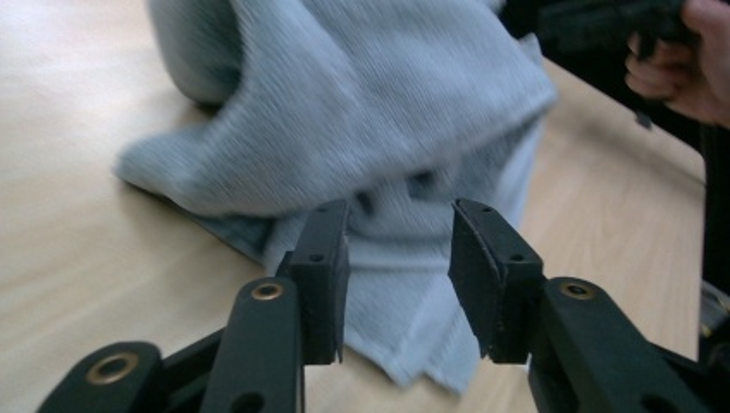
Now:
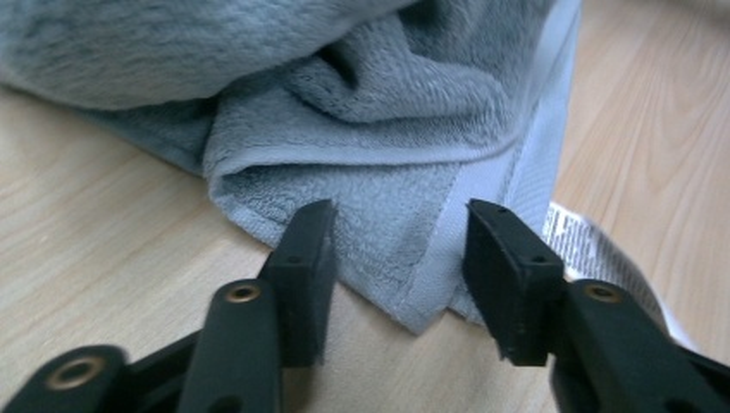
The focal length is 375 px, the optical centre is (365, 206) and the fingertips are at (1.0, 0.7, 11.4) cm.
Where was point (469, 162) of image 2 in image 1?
[443, 268]
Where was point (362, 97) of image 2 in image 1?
[375, 219]
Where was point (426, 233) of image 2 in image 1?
[410, 316]
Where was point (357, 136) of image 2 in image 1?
[368, 246]
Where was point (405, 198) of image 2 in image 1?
[397, 292]
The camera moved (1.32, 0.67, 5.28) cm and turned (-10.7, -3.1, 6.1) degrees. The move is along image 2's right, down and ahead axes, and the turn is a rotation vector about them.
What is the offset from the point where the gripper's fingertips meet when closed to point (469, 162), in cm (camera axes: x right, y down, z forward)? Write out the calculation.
Match in image 1: (443, 268)
Lens distortion: small
Corrected for the turn = (443, 268) rotated by (10.7, 3.1, -6.1) degrees = (466, 188)
Disparity in y = 188 - 162 = 26 px
Pixels from centre = 188 - 206 = -18 px
Depth = (focal length · move down - pixels from centre · move ahead) / disparity = (375 · 0.67 - (-18) · 5.28) / 26 = (251.25 - (-95.04)) / 26 = 346.29 / 26 = 13.3 cm
Right of the camera = (x - centre x) · depth / focal length = (469 - 365) · 13.3 / 375 = 3.7 cm
Down from the camera = (y - centre y) · depth / focal length = (162 - 206) · 13.3 / 375 = -1.6 cm
Offset = (right, down, depth) - fingertips = (3.7, -1.6, 13.3) - (1.0, 0.7, 11.4) = (2.7, -2.3, 1.9) cm
Between the fingers? no
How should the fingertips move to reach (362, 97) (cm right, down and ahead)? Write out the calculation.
Match in image 1: (375, 219)
Lens distortion: small
Corrected for the turn = (375, 219) rotated by (10.7, 3.1, -6.1) degrees = (393, 146)
Disparity in y = 146 - 97 = 49 px
Pixels from centre = 146 - 206 = -60 px
Depth = (focal length · move down - pixels from centre · move ahead) / disparity = (375 · 0.67 - (-60) · 5.28) / 49 = (251.25 - (-316.8)) / 49 = 568.05 / 49 = 11.6 cm
Right of the camera = (x - centre x) · depth / focal length = (362 - 365) · 11.6 / 375 = -0.1 cm
Down from the camera = (y - centre y) · depth / focal length = (97 - 206) · 11.6 / 375 = -3.4 cm
Offset = (right, down, depth) - fingertips = (-0.1, -3.4, 11.6) - (1.0, 0.7, 11.4) = (-1.1, -4.1, 0.2) cm
Between the fingers? no
